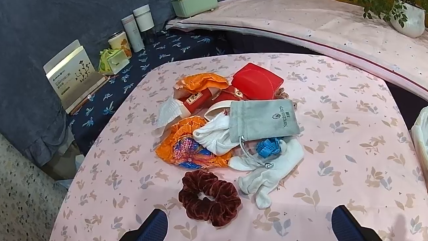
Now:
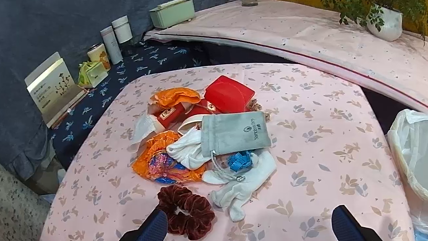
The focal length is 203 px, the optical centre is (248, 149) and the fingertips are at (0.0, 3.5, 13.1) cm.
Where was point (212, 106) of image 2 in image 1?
[239, 93]
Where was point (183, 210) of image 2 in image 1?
[208, 196]
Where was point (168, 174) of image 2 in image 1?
[193, 159]
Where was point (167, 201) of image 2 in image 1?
[192, 186]
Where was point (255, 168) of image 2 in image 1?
[283, 156]
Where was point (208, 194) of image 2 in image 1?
[235, 180]
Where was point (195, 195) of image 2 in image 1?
[221, 181]
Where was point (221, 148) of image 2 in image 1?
[250, 134]
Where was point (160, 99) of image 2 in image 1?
[187, 83]
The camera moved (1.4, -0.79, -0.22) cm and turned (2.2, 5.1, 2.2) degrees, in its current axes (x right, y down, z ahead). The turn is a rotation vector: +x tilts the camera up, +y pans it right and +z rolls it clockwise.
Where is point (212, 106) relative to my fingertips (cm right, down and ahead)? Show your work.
In image 1: (239, 93)
Lens distortion: small
Corrected for the turn = (239, 93) rotated by (-2.2, -5.1, -2.2) degrees = (219, 102)
Disparity in x = 219 - 212 = 7 px, too small to triangulate
Estimated depth ~ 34.5 cm
Right of the camera ~ -6.3 cm
Down from the camera ~ -7.5 cm
From the fingertips = (right, down, depth) - fingertips = (-6.3, -7.5, 34.5) - (0.0, 3.5, 13.1) = (-6.3, -11.0, 21.4) cm
Is that point where the fingertips would close? no
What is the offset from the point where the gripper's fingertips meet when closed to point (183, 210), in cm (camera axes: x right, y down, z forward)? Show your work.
In image 1: (208, 196)
Lens distortion: small
Corrected for the turn = (208, 196) rotated by (-2.2, -5.1, -2.2) degrees = (190, 207)
Disparity in x = 190 - 183 = 7 px, too small to triangulate
Estimated depth ~ 25.8 cm
Right of the camera ~ -8.8 cm
Down from the camera ~ 8.4 cm
From the fingertips = (right, down, depth) - fingertips = (-8.8, 8.4, 25.8) - (0.0, 3.5, 13.1) = (-8.8, 4.9, 12.7) cm
Is that point where the fingertips would close? no
